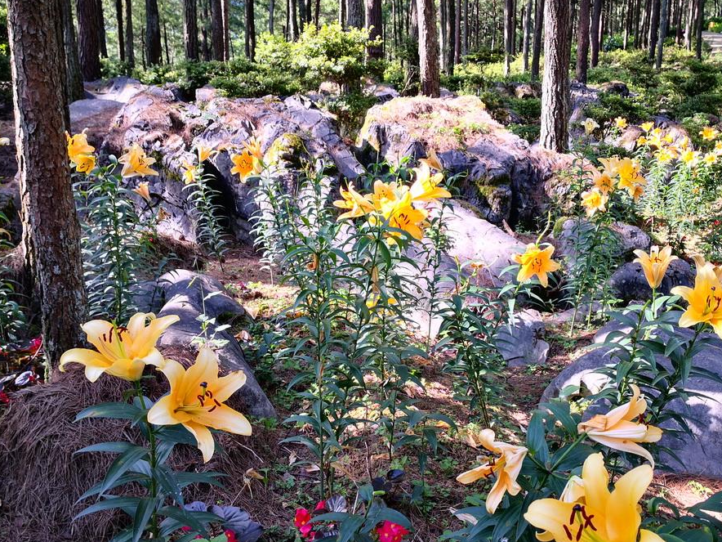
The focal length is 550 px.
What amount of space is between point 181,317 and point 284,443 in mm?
1154

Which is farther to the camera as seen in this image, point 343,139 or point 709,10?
point 709,10

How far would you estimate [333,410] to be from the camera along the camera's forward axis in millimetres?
2166

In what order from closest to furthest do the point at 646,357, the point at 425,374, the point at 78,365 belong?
the point at 646,357, the point at 78,365, the point at 425,374

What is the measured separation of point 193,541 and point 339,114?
7.76 m

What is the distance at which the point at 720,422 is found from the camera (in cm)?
306

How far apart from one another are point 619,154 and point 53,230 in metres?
7.44

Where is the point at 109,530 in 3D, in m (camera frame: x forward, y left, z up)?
(2.36, 1.06, -1.10)

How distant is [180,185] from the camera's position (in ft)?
23.5

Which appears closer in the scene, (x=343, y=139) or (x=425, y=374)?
(x=425, y=374)

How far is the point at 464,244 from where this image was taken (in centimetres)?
577

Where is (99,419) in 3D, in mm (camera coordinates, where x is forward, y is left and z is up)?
(2799, 1290, -740)

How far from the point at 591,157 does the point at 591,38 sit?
1971cm

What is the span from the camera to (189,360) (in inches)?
123

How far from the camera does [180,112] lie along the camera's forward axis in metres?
8.34

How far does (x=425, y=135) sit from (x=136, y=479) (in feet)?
21.6

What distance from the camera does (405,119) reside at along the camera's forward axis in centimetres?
764

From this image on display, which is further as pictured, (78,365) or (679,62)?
(679,62)

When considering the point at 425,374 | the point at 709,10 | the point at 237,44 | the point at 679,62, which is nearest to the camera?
the point at 425,374

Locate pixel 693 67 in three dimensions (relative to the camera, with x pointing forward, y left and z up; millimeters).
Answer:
(18677, -11531, 7039)

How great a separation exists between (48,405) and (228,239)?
14.2ft

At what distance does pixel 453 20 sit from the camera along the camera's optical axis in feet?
70.3

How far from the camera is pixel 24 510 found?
245 centimetres
